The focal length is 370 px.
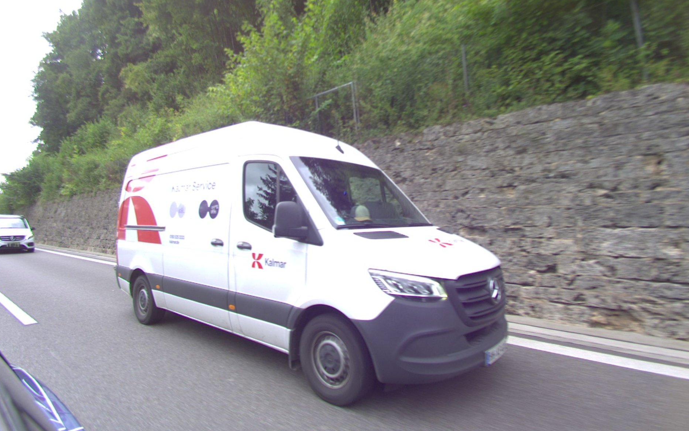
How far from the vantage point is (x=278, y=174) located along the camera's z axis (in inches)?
214

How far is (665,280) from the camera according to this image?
14.5 ft

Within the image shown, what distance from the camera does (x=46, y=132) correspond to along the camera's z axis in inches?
2070

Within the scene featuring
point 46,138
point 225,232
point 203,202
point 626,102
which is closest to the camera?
point 225,232

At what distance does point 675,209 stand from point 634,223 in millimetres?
412

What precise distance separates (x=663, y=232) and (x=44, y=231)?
3295cm

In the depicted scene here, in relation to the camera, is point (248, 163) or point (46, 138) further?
point (46, 138)

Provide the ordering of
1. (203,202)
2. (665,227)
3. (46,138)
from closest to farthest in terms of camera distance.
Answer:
(203,202)
(665,227)
(46,138)

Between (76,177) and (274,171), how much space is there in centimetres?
2302

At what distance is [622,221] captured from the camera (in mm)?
4799

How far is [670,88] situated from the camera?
4.90 m

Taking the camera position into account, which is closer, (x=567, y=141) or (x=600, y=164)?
(x=600, y=164)

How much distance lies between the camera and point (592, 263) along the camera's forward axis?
488 centimetres

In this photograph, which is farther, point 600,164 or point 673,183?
point 600,164

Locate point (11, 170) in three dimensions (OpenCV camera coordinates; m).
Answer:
(-34.89, -4.55, 37.68)

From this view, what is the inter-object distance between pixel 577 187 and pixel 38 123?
6955 centimetres

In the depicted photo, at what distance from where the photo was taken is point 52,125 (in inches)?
2063

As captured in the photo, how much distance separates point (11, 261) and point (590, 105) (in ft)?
64.4

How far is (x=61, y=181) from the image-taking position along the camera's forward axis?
86.1 feet

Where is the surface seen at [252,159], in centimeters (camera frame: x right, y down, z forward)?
(-136, -80, 536)

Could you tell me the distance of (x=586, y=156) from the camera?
207 inches

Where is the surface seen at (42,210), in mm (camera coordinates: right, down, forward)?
(-23356, -395, 27901)

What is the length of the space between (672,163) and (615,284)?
163 centimetres
